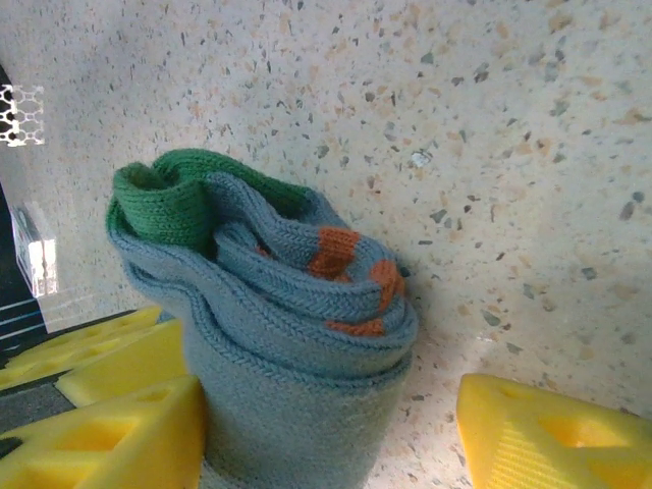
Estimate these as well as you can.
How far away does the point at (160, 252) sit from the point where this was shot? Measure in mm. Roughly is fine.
89 mm
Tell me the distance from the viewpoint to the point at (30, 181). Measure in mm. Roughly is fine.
358 mm
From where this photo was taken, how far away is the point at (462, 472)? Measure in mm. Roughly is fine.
104 mm
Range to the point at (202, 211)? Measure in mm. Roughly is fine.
93 mm
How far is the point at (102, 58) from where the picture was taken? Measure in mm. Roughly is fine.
192 mm
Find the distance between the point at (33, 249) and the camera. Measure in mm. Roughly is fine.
388 mm
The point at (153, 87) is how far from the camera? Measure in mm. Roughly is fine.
165 mm
